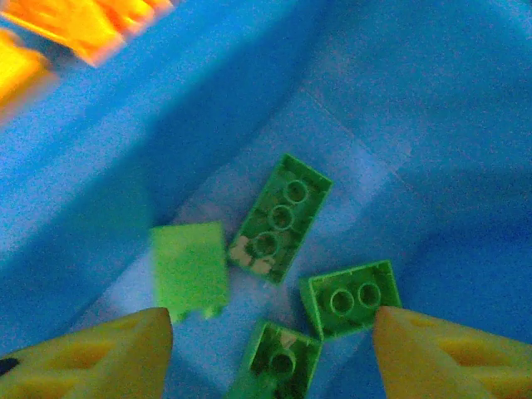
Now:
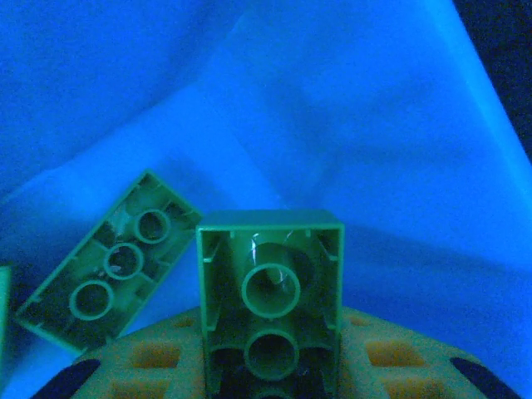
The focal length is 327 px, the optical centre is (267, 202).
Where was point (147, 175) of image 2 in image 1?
[287, 157]
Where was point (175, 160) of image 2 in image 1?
[299, 144]
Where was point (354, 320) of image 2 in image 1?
on the gripper
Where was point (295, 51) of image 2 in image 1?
[377, 44]
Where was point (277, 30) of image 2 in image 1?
[361, 33]
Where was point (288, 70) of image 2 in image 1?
[373, 58]
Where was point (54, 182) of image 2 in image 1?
[227, 170]
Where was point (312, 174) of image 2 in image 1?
[405, 133]
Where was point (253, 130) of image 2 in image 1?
[353, 111]
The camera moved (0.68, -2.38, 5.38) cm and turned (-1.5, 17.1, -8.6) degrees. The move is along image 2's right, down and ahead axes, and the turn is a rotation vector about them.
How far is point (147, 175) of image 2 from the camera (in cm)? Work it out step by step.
In image 1: (287, 157)
Lens distortion: small
Without the rotation = (287, 157) rotated by (1.5, -17.1, 8.6) degrees = (196, 143)
Parallax in x = 196 - 147 = 49 px
Pixels from centre = 196 - 267 = -71 px
Depth = (focal length · move right - pixels from centre · move ahead) / parallax = (327 · 0.68 - (-71) · 5.38) / 49 = (222.36 - (-381.98)) / 49 = 604.34 / 49 = 12.3 cm
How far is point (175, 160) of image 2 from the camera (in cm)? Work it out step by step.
In image 1: (299, 144)
Lens distortion: small
Without the rotation = (299, 144) rotated by (1.5, -17.1, 8.6) degrees = (210, 132)
Parallax in x = 210 - 175 = 35 px
Pixels from centre = 210 - 267 = -57 px
Depth = (focal length · move right - pixels from centre · move ahead) / parallax = (327 · 0.68 - (-57) · 5.38) / 35 = (222.36 - (-306.66)) / 35 = 529.02 / 35 = 15.1 cm
